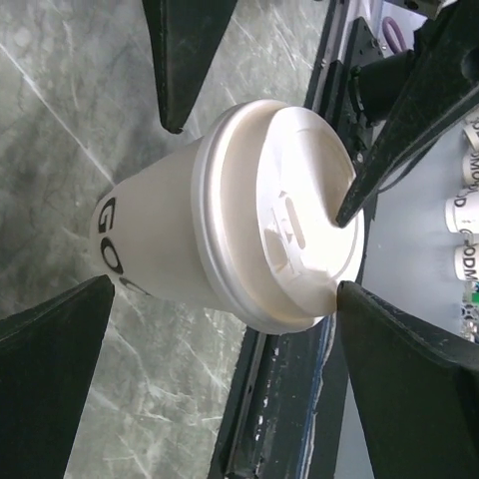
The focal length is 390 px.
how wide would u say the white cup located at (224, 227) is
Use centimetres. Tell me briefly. I'd say 10.1 centimetres.
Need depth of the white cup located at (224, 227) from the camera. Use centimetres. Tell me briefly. That's 12.0 centimetres.
